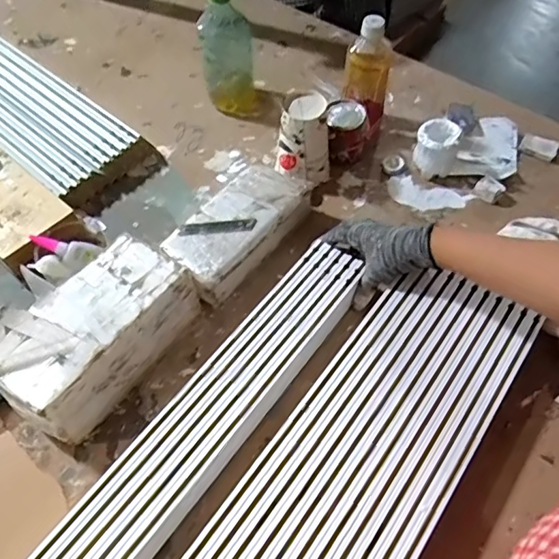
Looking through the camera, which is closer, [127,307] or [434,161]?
[127,307]

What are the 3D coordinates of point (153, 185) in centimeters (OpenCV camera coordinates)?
(-19.9, -14.9, 81.5)

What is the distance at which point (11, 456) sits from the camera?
1.889 feet

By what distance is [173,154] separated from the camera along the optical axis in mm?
858

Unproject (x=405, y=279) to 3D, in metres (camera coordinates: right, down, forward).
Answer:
(0.152, 0.000, 0.623)

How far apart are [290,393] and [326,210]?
292 millimetres

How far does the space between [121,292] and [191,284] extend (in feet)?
0.296

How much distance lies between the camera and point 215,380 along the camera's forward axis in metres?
0.634

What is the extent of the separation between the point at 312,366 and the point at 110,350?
0.777 feet

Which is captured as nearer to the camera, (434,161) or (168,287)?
(168,287)

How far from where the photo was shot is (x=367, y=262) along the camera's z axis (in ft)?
2.096

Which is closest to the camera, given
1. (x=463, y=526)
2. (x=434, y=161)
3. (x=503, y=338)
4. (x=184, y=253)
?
(x=463, y=526)

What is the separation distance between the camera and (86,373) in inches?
21.04

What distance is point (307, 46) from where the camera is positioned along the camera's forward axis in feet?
3.385

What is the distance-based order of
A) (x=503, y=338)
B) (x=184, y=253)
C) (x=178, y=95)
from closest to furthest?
(x=503, y=338), (x=184, y=253), (x=178, y=95)

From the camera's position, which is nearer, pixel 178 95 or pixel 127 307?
pixel 127 307

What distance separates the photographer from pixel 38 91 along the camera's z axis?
0.879 m

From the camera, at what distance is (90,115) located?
84.4 centimetres

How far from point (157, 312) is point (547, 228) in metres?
0.529

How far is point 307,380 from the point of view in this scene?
625 mm

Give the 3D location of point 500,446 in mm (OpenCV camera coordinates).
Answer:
(244, 184, 571)

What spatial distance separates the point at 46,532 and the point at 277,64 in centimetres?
83.9
